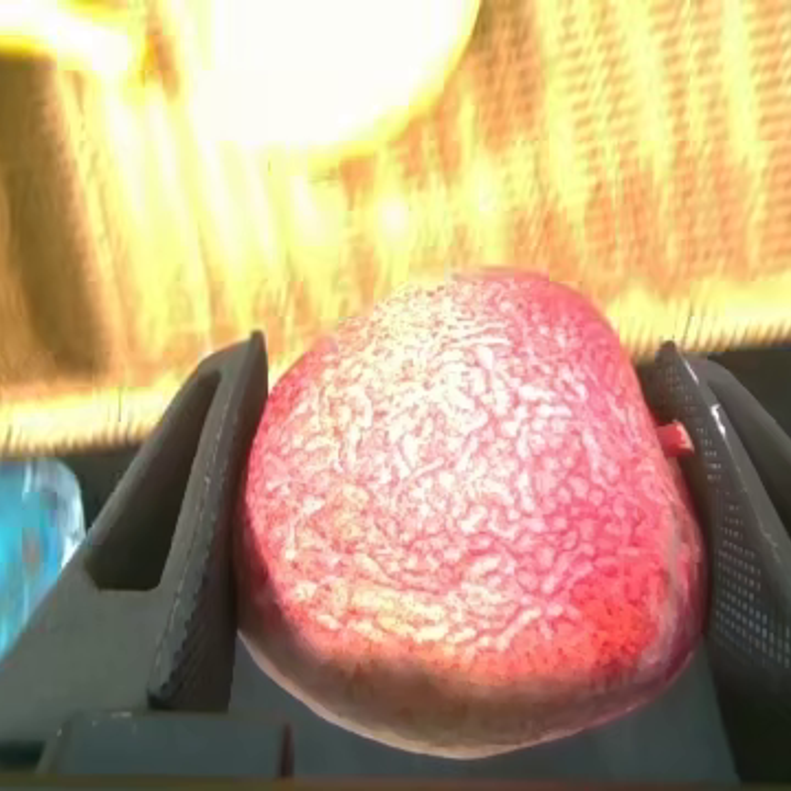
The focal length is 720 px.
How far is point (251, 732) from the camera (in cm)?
6.7
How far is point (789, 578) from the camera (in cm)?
8.3
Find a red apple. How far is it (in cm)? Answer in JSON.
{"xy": [469, 537], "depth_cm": 8.6}
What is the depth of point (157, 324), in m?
0.250
